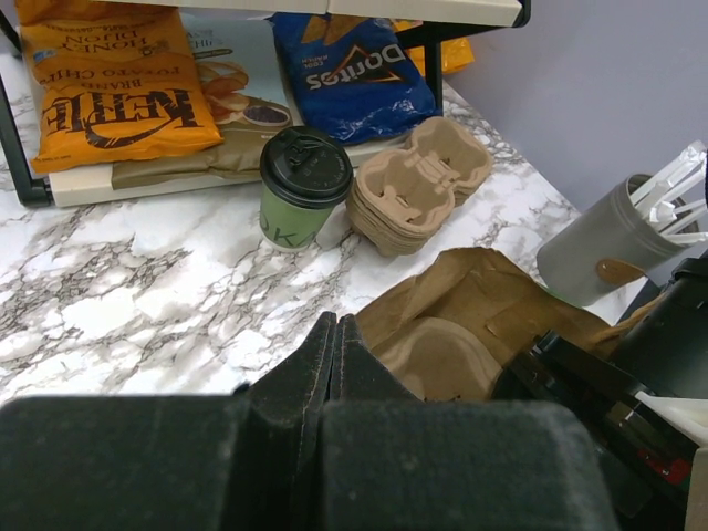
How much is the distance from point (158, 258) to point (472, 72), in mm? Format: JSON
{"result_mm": 622}
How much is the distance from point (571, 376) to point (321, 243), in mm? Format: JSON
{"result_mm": 360}
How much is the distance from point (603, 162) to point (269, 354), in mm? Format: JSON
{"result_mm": 592}
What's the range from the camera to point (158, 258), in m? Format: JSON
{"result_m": 0.432}
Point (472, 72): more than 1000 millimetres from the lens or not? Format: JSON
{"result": false}
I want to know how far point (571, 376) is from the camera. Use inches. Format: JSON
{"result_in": 7.0}
